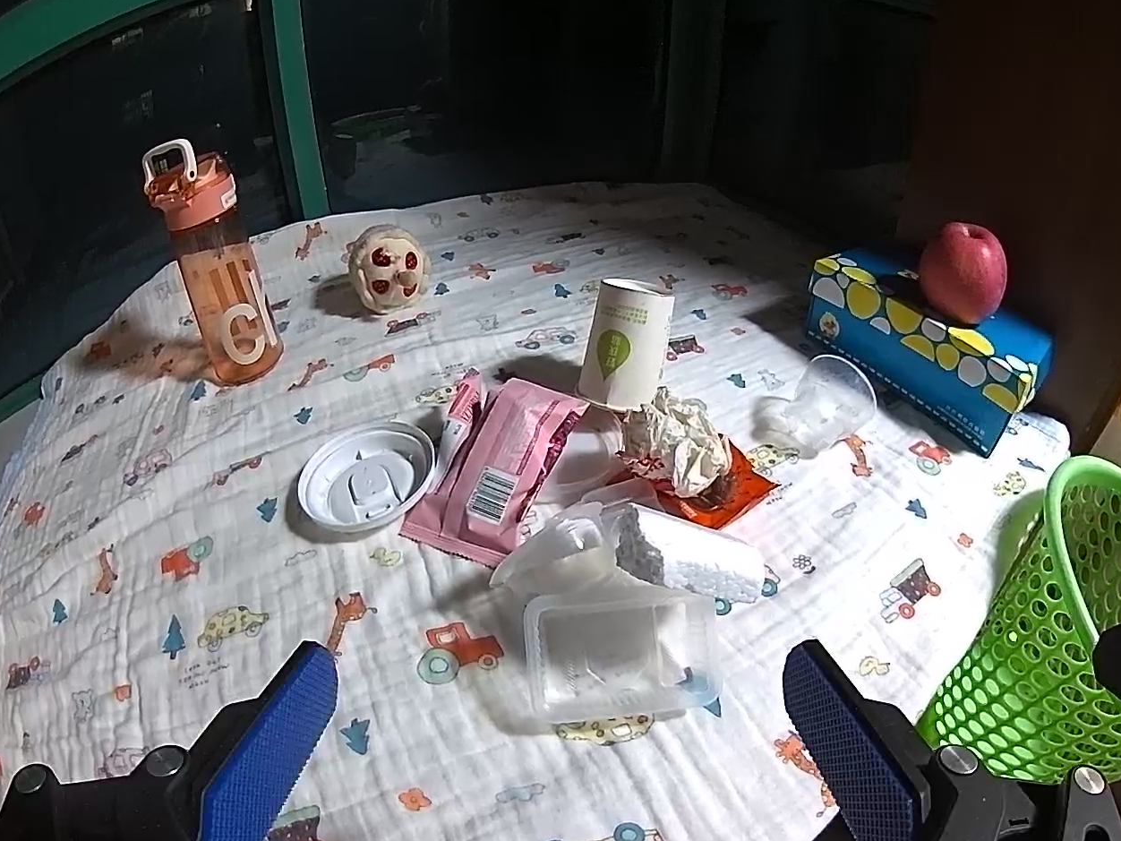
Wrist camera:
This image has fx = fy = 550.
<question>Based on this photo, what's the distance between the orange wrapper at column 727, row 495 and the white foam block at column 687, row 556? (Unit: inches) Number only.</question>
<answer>4.4</answer>
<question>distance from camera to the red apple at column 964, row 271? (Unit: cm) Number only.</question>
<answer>32.1</answer>
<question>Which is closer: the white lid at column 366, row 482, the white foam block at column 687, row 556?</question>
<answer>white foam block</answer>
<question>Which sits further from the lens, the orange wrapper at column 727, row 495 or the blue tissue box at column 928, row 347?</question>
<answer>blue tissue box</answer>
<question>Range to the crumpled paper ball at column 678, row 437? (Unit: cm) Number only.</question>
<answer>30.9</answer>
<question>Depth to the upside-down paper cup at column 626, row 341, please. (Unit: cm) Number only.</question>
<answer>35.9</answer>
